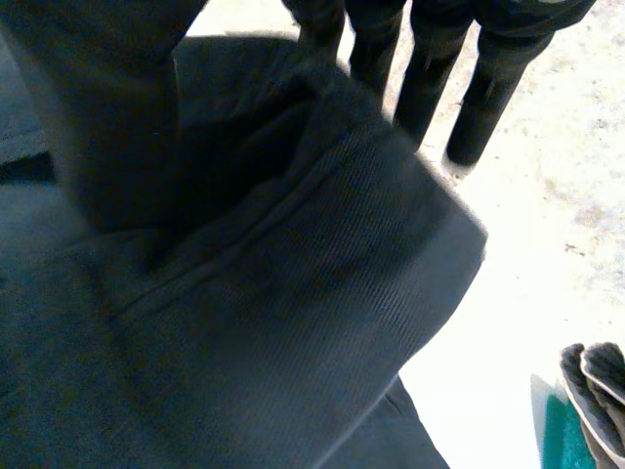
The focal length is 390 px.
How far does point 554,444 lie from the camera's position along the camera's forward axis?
33.6 cm

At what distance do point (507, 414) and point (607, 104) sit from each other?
46.1 cm

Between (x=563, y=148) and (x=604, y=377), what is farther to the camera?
(x=563, y=148)

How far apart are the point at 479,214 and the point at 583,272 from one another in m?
0.174

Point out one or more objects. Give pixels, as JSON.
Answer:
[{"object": "cloth", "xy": [293, 293]}]

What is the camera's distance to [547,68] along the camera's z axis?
1.833 feet

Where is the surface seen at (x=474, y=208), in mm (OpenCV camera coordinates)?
(279, -38, 649)

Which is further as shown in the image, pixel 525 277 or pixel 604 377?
pixel 525 277

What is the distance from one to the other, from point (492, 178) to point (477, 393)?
397 mm

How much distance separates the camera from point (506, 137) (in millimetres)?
603

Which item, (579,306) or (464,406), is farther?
(579,306)

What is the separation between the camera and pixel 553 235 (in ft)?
1.970

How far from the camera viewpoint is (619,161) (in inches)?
21.32

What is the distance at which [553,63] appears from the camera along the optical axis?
1.818 feet

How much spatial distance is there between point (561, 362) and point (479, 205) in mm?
325

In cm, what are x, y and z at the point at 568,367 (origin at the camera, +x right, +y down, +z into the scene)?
(24.4, 12.8, 35.8)

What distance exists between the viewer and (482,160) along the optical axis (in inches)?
24.64

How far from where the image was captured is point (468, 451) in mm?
279
